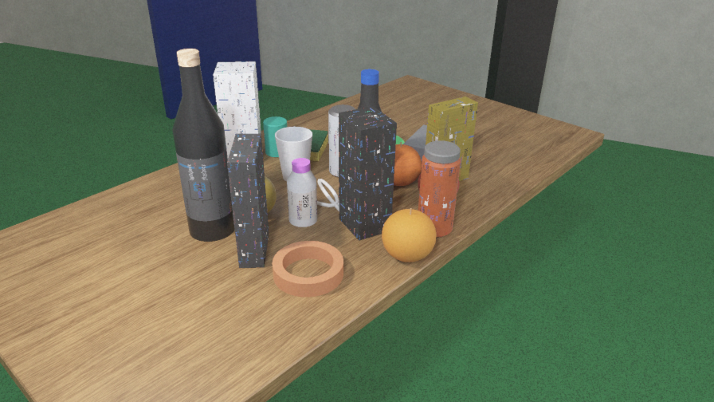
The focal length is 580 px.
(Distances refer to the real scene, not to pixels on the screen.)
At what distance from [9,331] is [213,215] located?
31.5 centimetres

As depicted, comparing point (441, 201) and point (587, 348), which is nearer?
point (441, 201)

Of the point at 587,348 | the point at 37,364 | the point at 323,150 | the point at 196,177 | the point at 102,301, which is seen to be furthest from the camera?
the point at 587,348

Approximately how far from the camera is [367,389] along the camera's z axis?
1714 mm

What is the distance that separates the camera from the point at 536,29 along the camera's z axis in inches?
99.12

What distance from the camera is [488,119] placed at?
1.39 metres

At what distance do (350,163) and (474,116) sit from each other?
0.956 feet

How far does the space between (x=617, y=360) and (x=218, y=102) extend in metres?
1.47

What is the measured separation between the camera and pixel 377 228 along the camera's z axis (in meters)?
0.96

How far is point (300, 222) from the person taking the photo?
984mm

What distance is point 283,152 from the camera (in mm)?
1080

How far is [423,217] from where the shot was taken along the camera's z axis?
2.897 ft

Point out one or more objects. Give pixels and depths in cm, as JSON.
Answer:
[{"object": "box", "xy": [366, 170], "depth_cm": 89.2}, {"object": "cylinder", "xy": [269, 134], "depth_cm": 118.0}, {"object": "cup", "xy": [292, 147], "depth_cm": 106.7}]

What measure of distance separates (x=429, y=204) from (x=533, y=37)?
1860mm

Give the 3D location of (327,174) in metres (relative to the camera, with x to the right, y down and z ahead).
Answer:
(-0.059, -0.053, 1.148)

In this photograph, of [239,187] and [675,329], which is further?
[675,329]

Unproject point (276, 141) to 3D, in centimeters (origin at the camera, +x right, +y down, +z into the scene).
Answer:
(-14.8, -11.0, 107.9)

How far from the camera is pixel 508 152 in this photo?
1.24 m
